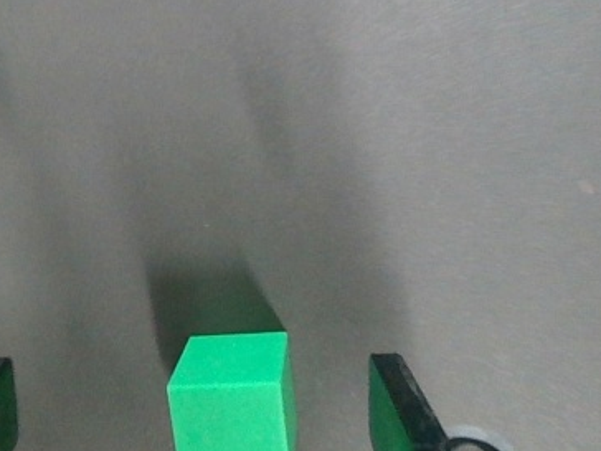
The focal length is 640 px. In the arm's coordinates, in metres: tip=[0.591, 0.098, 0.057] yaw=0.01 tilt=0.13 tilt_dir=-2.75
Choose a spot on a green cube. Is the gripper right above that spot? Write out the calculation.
Green cube: pixel (231, 410)
Spot straight below the gripper: (228, 310)
Gap right in the image ≈ 0.006 m
Gap up in the image ≈ -0.019 m
Image right, in the arm's axes = (cos(yaw), sin(yaw)) = (cos(0.01), sin(0.01)) = (1.000, 0.010)
Image up, in the arm's axes = (-sin(yaw), cos(yaw)) = (-0.010, 1.000)
Move = gap right × image right + gap up × image up = 0.006 × (1.000, 0.010) + (-0.019) × (-0.010, 1.000) = (0.006, -0.019) m
Goal = tip + move = (0.591, 0.098) + (0.006, -0.019) = (0.597, 0.079) m
Distance to move = √(0.006² + (-0.019)²) = 0.01992 m
Lined up (within 0.02 m)? 0.01992 < 0.02, so yes
